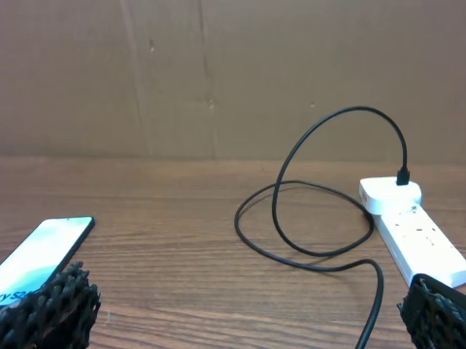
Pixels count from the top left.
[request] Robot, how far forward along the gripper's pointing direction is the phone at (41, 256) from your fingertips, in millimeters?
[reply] Something like 229 millimeters.
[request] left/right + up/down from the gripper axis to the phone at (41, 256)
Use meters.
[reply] It's 0.262 meters to the left and 0.178 meters down.
